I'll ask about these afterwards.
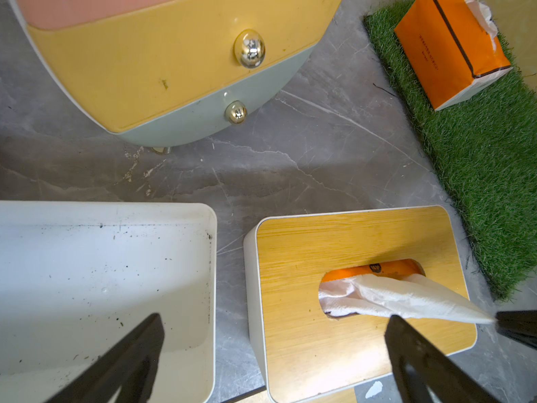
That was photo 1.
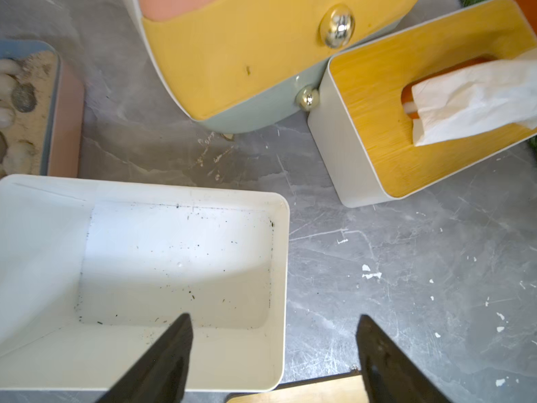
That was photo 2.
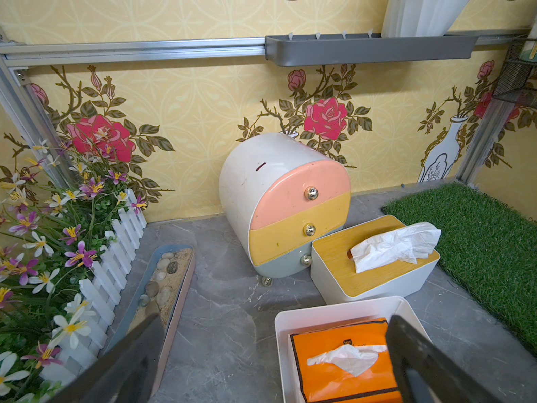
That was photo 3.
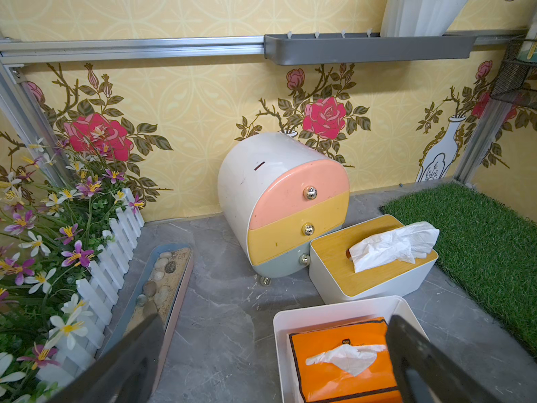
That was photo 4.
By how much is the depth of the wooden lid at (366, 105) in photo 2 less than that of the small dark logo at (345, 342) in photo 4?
5 inches.

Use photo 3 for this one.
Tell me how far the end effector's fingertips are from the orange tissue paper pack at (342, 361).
10 inches.

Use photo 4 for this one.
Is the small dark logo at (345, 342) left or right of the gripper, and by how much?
Right 4 inches.

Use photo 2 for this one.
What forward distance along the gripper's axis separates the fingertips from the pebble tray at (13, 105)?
7 inches.

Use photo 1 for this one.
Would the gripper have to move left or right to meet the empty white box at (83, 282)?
Left.

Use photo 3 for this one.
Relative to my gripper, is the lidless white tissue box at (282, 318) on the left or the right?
Right.

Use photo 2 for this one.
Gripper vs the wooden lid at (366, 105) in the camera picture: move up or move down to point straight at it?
Up.

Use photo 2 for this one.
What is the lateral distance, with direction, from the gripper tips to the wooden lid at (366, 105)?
Right 3 inches.

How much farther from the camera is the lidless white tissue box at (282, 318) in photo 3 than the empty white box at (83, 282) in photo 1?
5 inches.

